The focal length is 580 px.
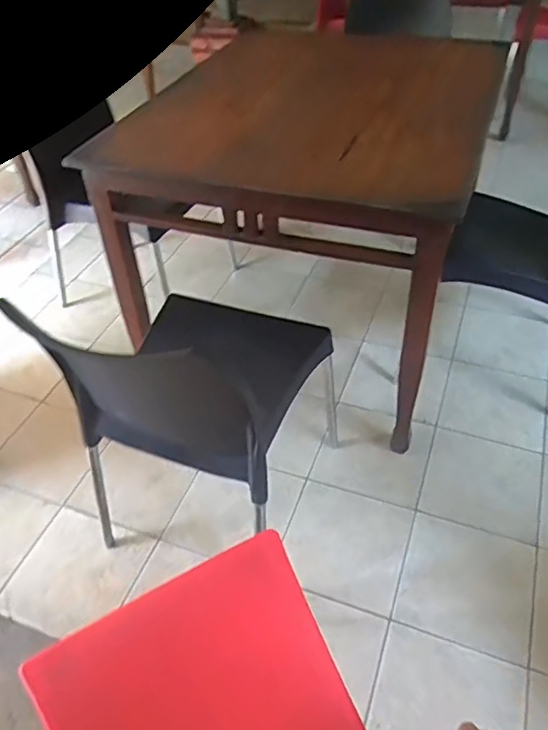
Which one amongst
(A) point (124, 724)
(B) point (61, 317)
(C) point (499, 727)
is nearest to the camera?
(A) point (124, 724)

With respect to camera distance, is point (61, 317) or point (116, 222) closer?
point (116, 222)

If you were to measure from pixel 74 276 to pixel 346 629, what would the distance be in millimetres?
1663

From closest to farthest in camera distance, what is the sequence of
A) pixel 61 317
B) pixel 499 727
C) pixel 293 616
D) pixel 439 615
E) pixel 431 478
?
1. pixel 293 616
2. pixel 499 727
3. pixel 439 615
4. pixel 431 478
5. pixel 61 317

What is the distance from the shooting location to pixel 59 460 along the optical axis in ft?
5.89

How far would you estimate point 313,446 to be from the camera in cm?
165.5

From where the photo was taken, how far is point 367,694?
1.19 m

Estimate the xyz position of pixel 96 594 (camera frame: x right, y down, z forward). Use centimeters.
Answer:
(-41.5, 53.8, 135.6)

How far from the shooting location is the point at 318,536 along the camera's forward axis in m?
1.42

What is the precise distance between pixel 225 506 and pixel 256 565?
578 millimetres

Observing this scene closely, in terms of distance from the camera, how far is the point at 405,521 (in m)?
1.45

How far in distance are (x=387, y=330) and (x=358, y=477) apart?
1.561 feet

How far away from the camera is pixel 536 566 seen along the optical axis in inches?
53.78

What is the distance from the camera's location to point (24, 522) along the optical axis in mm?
1479

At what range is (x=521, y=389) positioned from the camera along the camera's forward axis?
68.08 inches

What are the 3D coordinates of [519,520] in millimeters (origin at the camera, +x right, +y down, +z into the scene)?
(611, 388, 1441)

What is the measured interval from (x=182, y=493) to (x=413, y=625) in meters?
0.67

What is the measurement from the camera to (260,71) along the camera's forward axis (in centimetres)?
191.6

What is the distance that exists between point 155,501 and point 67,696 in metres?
0.78

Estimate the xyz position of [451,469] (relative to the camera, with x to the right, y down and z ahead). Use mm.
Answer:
(472, 279, 1543)

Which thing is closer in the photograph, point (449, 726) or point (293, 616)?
point (293, 616)

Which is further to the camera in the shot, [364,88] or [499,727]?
[364,88]

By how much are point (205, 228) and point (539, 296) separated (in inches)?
32.82
